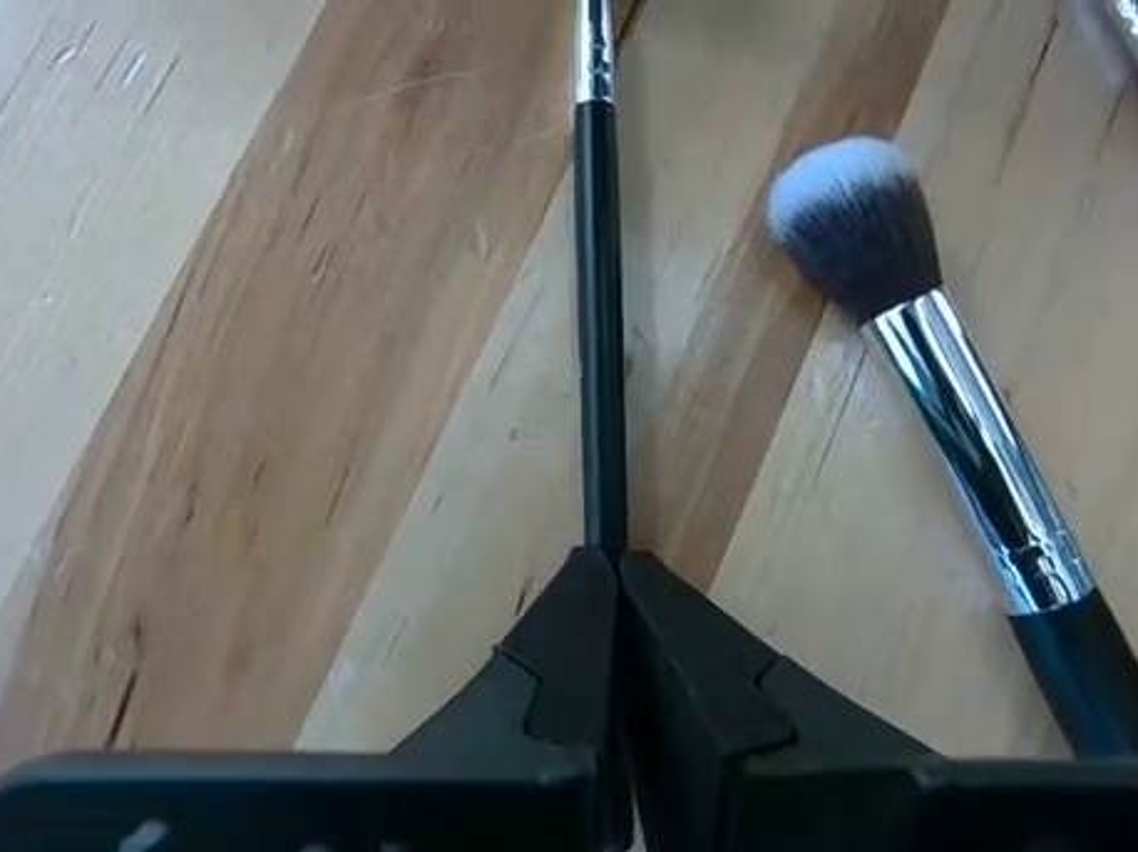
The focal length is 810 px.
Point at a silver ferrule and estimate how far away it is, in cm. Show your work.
Location: (923, 336)
Endpoints: (902, 304), (1058, 606)
Apparent size = √((1058 − 902)² + (606 − 304)²) = 340 px
True size ≈ 4.2 cm
Distance = focal length × true size ÷ apparent size = 810 × 4.2 ÷ 340 = 10.0 cm
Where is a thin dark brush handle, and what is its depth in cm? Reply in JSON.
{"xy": [1082, 661], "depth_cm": 9.7}
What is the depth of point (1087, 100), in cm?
10.3
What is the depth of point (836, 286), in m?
0.10
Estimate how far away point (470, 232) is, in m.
0.10
